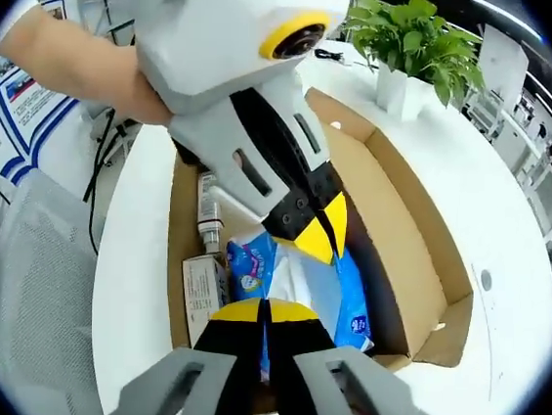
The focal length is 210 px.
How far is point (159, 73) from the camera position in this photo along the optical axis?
50 millimetres

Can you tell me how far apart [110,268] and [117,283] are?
28 mm

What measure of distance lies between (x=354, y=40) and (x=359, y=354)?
0.64 metres

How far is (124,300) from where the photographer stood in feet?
0.62

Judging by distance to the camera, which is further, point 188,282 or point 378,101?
point 378,101

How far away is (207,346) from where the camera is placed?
60 millimetres

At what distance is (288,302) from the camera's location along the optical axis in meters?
0.10

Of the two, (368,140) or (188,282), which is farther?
(368,140)

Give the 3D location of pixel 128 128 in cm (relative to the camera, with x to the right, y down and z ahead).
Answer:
(-143.5, -78.0, 152.9)

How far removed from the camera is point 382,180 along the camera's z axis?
0.25 meters

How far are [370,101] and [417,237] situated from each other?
430 mm

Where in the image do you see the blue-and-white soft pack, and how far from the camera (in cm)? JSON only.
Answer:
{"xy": [332, 280], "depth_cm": 13.4}

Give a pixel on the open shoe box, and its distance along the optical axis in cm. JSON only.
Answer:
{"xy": [410, 241], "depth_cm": 19.3}

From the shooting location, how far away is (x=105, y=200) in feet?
4.00

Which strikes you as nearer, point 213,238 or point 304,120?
point 304,120

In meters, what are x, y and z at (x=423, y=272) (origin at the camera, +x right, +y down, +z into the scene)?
(0.158, 0.068, 0.170)

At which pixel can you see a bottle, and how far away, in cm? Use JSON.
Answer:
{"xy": [210, 216], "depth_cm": 22.5}

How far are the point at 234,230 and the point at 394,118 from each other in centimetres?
47.0

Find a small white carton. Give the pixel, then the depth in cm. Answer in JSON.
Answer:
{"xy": [203, 282], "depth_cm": 15.0}

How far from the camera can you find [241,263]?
141mm

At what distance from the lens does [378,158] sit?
0.984ft
